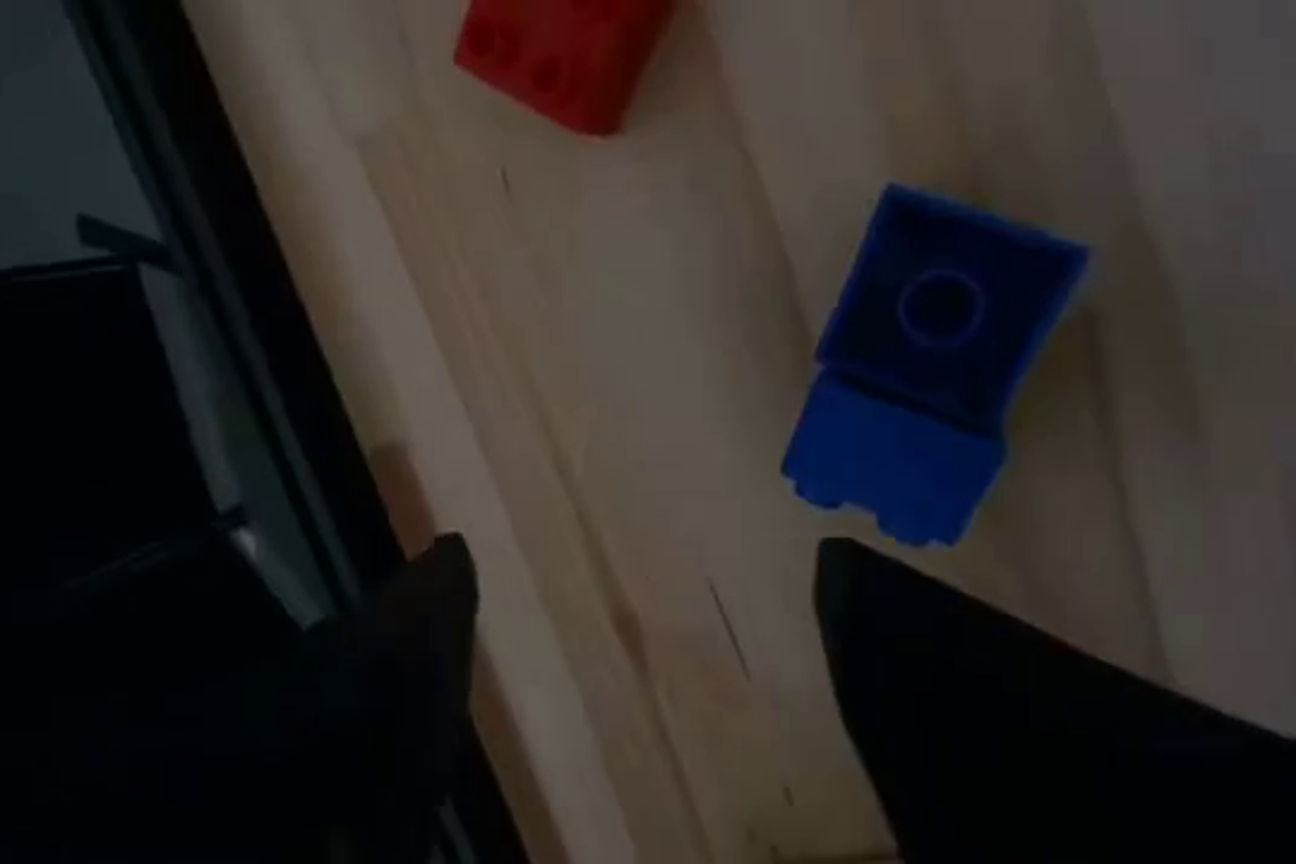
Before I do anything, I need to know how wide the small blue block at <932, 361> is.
3.1 centimetres

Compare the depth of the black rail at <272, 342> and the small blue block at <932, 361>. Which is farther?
The black rail

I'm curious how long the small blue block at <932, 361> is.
5.1 centimetres

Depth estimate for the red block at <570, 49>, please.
14.5 centimetres

